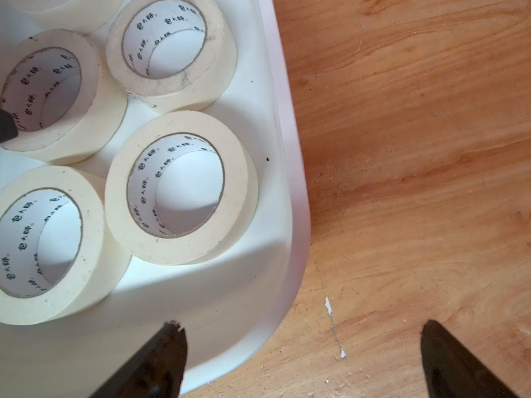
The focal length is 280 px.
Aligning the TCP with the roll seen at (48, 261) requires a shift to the left.
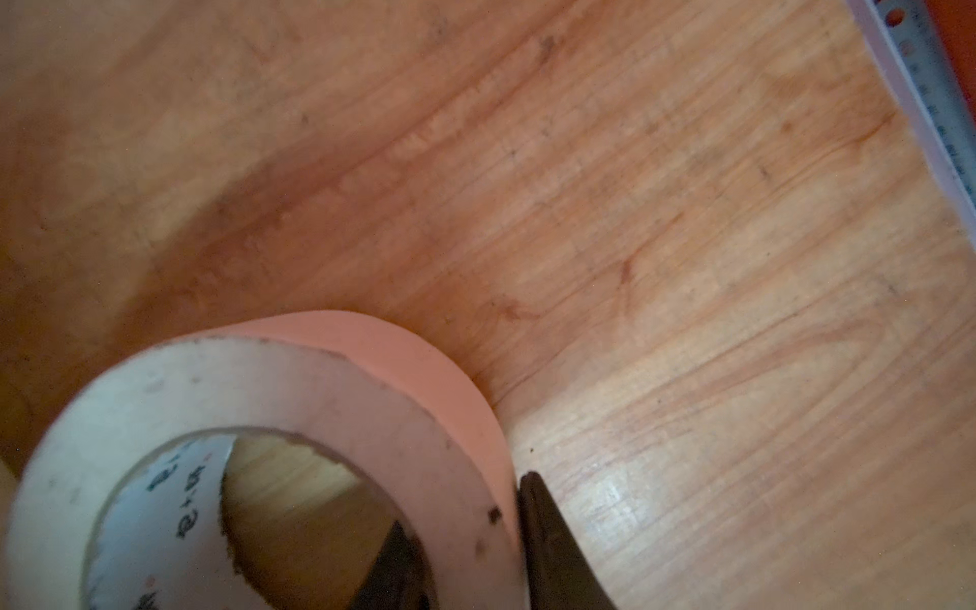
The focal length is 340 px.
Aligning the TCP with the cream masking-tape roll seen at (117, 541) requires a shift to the left.
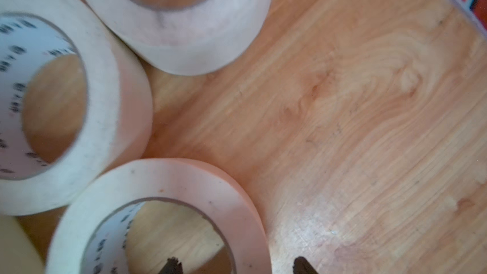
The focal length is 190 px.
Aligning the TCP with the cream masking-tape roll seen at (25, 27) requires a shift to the left.
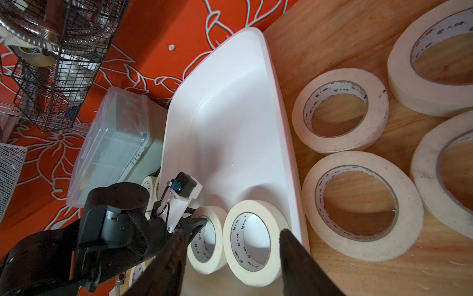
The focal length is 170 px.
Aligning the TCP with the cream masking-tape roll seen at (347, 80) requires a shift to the right.
